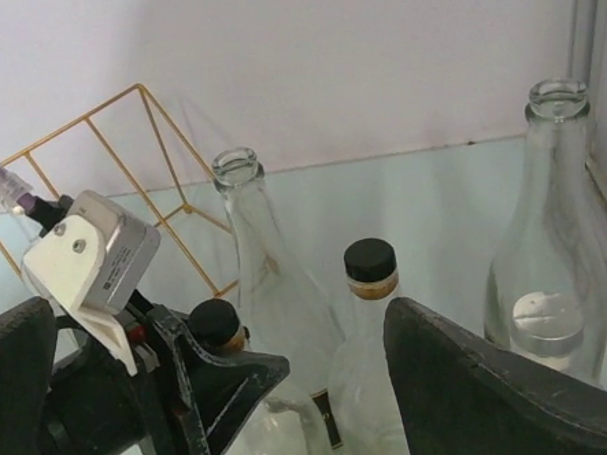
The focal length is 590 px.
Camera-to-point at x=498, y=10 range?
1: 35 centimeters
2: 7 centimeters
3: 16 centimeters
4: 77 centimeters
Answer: 4
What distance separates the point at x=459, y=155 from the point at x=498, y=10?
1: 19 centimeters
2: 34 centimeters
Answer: 1
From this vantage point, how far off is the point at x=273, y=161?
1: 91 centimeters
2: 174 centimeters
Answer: 1
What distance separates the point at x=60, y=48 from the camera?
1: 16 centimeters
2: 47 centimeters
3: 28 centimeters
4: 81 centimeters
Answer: 4
